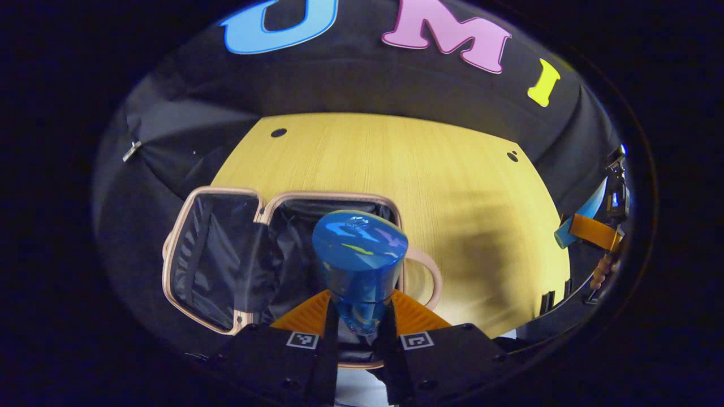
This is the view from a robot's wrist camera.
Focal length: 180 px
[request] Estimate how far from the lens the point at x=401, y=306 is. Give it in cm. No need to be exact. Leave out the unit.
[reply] 10
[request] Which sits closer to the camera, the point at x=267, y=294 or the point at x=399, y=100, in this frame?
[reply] point at x=267, y=294
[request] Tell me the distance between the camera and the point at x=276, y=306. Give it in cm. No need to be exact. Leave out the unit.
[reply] 23
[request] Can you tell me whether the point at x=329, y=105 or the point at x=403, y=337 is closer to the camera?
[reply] point at x=403, y=337
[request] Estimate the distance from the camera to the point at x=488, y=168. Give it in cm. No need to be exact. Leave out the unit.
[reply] 46
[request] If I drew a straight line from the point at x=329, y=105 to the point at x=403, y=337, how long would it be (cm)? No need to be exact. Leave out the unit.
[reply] 63
